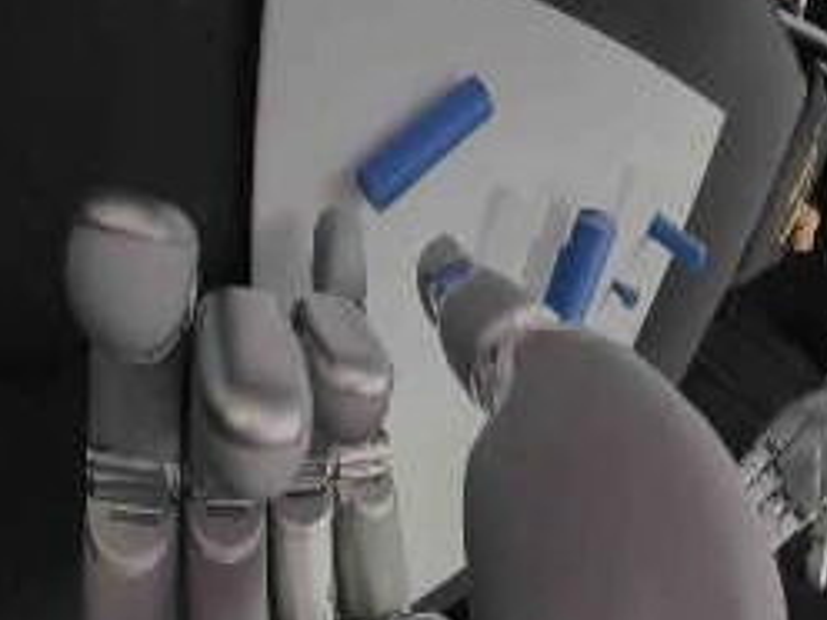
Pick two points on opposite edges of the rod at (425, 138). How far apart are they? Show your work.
Physical size ≈ 5.4 cm
Edge pixels: (363, 194), (485, 86)
Apparent size = √((485 − 363)² + (194 − 86)²) = 163 px
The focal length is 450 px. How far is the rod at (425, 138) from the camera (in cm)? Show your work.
Distance = focal length × physical size / apparent size = 450 × 5.4 / 163 = 14.9 cm
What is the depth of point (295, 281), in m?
0.15
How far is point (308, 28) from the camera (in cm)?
11.2
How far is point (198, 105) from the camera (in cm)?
11.1
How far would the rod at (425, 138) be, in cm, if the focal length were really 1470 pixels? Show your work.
Distance = focal length × physical size / apparent size = 1470 × 5.4 / 163 = 48.7 cm
